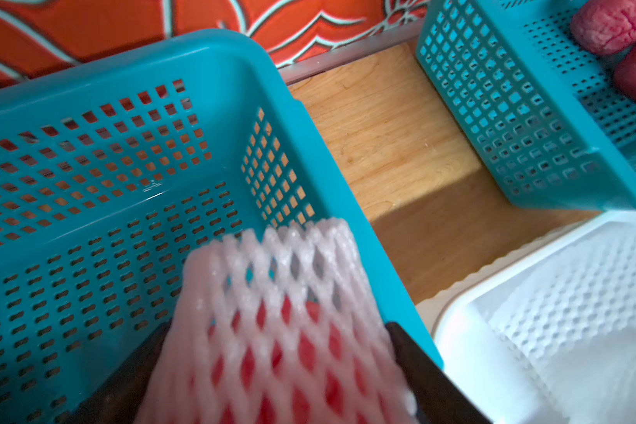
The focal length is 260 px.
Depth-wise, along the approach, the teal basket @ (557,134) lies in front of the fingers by 11.5 centimetres.
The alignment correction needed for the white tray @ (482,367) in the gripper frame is 15.8 centimetres right and 12.2 centimetres down.
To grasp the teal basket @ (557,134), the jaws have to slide right.
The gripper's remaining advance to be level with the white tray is 6.0 centimetres.
